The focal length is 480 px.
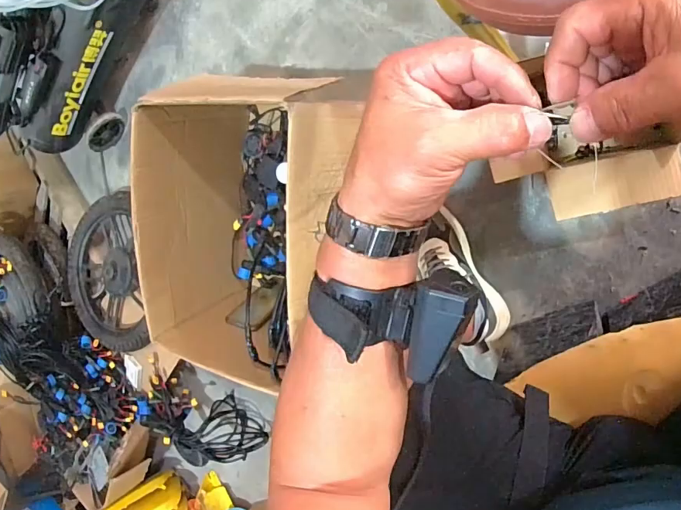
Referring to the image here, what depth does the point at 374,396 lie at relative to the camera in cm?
29.6

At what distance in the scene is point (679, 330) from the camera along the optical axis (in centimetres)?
40.7

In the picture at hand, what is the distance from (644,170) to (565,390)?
314 millimetres

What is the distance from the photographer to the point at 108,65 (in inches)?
39.79

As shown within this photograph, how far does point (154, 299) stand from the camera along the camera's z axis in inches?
31.38

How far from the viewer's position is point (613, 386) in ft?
1.429

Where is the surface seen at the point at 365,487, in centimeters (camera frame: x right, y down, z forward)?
(0.9, 16.1, 30.8)

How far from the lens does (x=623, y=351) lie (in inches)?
17.43

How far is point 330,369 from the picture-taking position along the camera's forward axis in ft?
0.957

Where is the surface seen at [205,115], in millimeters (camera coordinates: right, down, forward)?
(-255, -243, 811)

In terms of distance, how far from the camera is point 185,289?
0.860 metres

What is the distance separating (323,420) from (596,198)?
18.66 inches

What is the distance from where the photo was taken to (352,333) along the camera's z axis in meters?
0.263

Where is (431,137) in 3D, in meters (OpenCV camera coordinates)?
(0.040, -0.055, 0.213)
